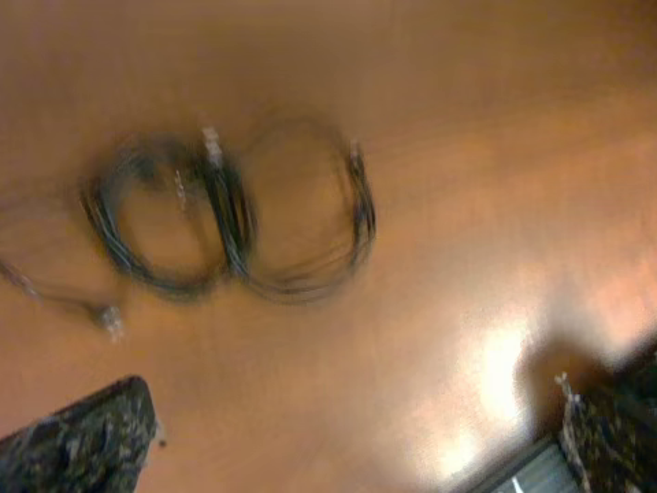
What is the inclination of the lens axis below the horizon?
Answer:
68 degrees
